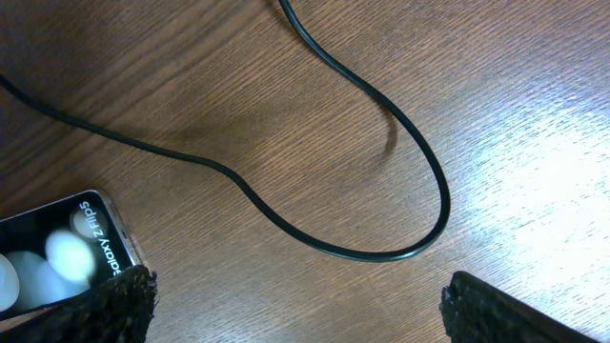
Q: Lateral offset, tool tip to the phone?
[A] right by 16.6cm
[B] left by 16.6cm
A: B
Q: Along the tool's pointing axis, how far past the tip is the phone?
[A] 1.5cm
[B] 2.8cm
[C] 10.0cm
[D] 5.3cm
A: C
